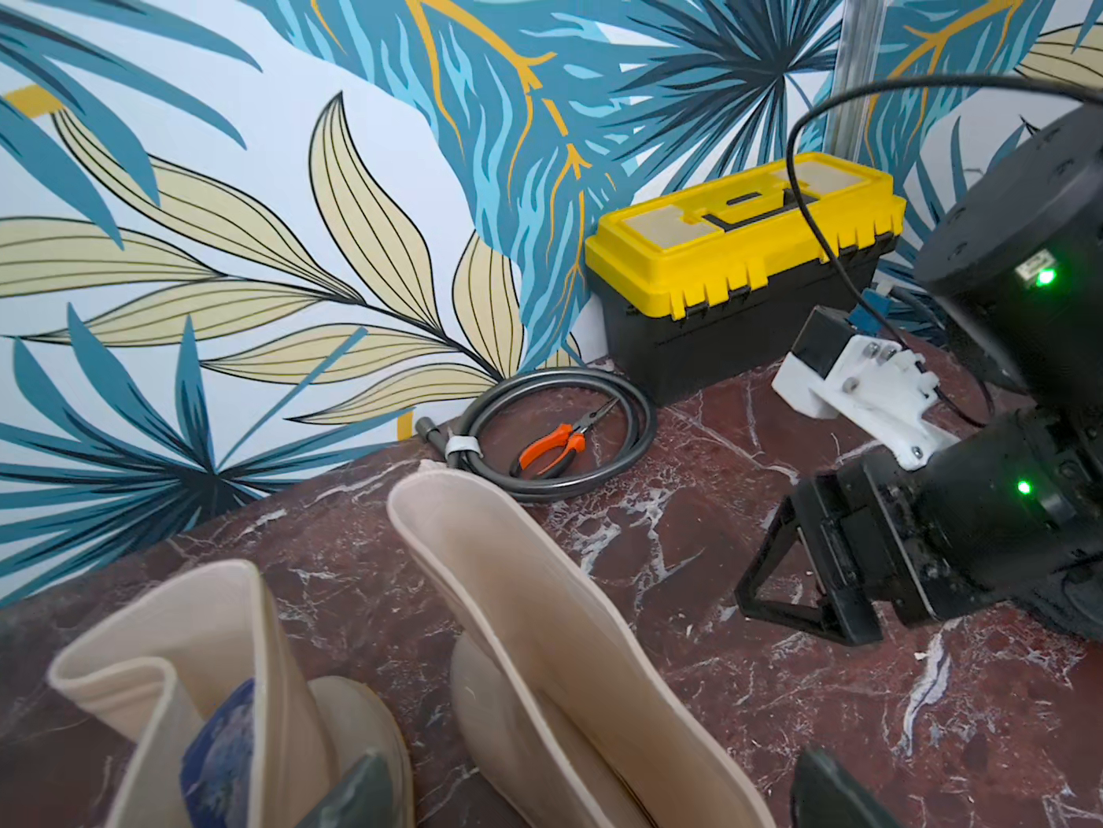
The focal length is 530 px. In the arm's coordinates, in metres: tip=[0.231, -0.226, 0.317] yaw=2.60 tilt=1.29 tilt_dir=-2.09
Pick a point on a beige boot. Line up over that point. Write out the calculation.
Beige boot: pixel (123, 657)
Going straight down, the gripper lands: below the picture
Gap right in the picture ≈ -0.165 m
Gap up in the picture ≈ 0.056 m
Picture right, in the arm's axes = (cos(yaw), sin(yaw)) = (cos(2.60), sin(2.60)) = (-0.857, 0.516)
Picture up, in the arm's axes = (-sin(yaw), cos(yaw)) = (-0.516, -0.857)
Move = gap right × picture right + gap up × picture up = -0.165 × (-0.857, 0.516) + 0.056 × (-0.516, -0.857) = (0.113, -0.133) m
Target = tip + move = (0.231, -0.226) + (0.113, -0.133) = (0.344, -0.359) m
Length of the move = √(0.113² + (-0.133)²) = 0.175 m
Lined up before moving (within 0.02 m)? 0.175 ≥ 0.02, so no
